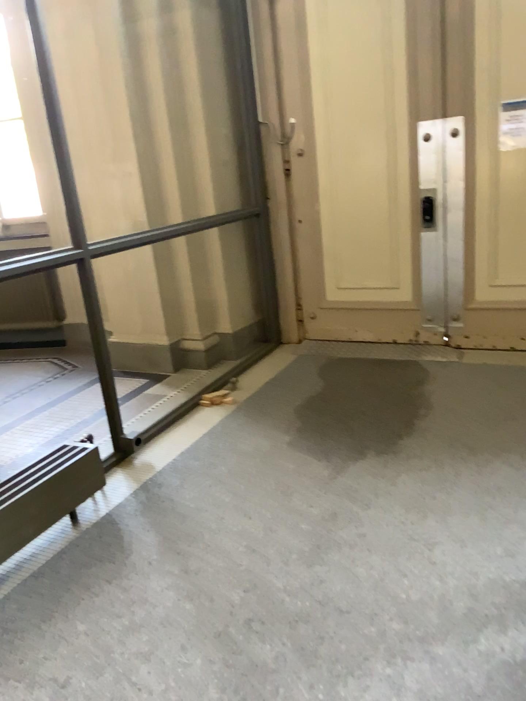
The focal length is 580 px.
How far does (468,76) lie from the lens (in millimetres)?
3744

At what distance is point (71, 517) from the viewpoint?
264 cm

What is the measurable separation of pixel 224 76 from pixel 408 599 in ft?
12.5

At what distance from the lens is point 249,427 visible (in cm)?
342

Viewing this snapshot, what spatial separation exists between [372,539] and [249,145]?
3296 mm

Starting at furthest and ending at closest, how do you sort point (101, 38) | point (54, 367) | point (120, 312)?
1. point (54, 367)
2. point (120, 312)
3. point (101, 38)

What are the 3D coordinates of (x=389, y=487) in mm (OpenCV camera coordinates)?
(567, 631, 2643)

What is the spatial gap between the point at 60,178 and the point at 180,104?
5.57 feet

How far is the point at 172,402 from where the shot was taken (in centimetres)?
393

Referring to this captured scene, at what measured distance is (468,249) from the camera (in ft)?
13.3

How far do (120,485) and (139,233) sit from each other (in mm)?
1418

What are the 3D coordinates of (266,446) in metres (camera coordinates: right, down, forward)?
(0.01, 0.53, 3.17)

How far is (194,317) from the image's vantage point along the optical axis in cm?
458

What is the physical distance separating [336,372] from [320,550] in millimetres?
2022

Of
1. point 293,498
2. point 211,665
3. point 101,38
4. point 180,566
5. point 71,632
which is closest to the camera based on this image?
point 211,665

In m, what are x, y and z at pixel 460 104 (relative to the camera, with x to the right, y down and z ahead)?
(1.28, -1.60, 3.81)

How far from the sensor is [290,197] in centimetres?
456

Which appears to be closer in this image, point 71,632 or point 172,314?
point 71,632

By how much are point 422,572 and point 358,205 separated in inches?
115

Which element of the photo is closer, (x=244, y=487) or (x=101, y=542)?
(x=101, y=542)

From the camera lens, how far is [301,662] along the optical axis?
1763mm

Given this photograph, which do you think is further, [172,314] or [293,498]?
[172,314]

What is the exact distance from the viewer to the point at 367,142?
4.16 metres
